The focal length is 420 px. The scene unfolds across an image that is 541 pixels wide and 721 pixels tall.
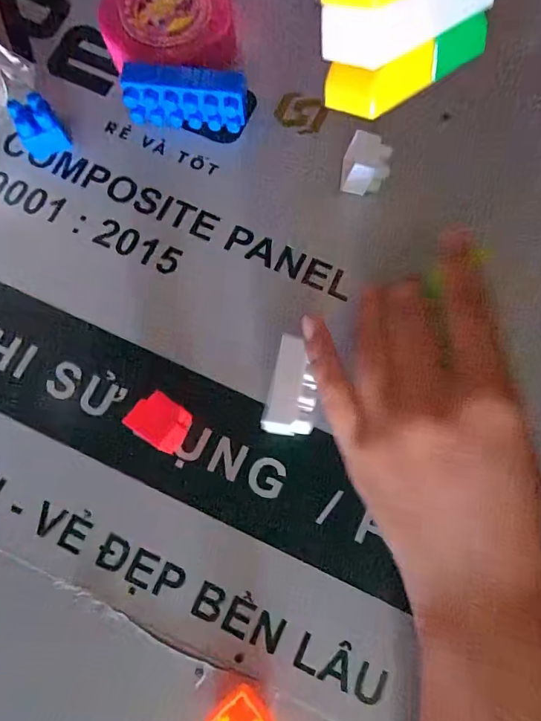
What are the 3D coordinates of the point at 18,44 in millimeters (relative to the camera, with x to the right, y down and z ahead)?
(-136, -170, 253)

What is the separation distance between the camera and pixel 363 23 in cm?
11.4

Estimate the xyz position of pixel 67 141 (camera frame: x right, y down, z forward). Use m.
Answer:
(-0.102, -0.109, 0.230)

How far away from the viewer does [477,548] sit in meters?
0.134

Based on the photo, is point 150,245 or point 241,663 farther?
point 150,245

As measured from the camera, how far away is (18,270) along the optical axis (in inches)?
8.49

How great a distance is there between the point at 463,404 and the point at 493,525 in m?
0.041

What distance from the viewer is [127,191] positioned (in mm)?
225

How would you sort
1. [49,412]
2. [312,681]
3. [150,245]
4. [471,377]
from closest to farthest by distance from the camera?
[471,377]
[312,681]
[49,412]
[150,245]

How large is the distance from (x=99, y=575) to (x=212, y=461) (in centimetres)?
6.5

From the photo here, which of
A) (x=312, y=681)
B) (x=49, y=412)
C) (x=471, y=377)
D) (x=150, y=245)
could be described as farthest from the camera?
(x=150, y=245)

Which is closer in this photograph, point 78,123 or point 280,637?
point 280,637

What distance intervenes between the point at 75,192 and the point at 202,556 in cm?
18.8

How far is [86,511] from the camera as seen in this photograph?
18.1cm

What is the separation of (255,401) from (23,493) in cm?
10.7

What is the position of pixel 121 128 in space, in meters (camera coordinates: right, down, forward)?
(-0.076, -0.119, 0.235)

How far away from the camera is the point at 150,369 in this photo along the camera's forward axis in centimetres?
19.8

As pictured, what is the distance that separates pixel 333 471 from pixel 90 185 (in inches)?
7.35

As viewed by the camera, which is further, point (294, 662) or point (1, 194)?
point (1, 194)

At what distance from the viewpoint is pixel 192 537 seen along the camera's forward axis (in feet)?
0.579

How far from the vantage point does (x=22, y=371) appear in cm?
20.1

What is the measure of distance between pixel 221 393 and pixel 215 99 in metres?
0.144

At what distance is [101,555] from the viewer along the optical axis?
0.176 meters
